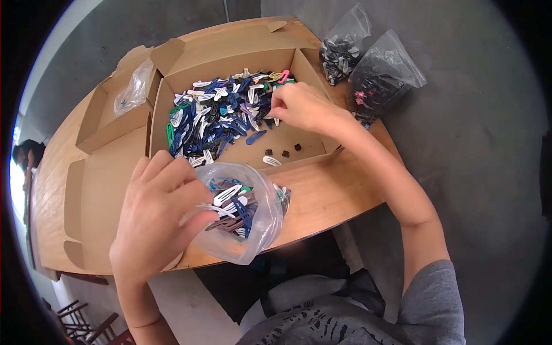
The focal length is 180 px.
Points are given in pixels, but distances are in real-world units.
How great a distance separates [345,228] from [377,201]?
0.55 m

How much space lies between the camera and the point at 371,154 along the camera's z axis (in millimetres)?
196

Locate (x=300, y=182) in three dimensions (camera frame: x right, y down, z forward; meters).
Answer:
(0.031, 0.013, 0.321)

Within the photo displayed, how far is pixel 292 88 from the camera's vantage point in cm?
21.7

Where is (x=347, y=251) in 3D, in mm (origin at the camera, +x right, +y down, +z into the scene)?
(299, 356, 737)

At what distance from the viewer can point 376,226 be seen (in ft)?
1.85

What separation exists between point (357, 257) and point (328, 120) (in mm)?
767

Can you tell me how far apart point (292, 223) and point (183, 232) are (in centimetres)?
19.5

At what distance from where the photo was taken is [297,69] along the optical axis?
364mm

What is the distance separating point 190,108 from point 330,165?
31.1 centimetres

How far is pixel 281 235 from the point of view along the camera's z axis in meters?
0.29

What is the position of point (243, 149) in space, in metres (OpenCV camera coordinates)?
(-0.075, -0.049, 0.326)

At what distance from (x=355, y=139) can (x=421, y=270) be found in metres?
0.19

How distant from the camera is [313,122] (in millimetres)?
207

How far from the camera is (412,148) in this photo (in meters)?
0.33

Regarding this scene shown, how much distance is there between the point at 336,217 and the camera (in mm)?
305

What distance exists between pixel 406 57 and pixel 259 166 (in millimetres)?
342

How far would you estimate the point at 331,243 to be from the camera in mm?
419
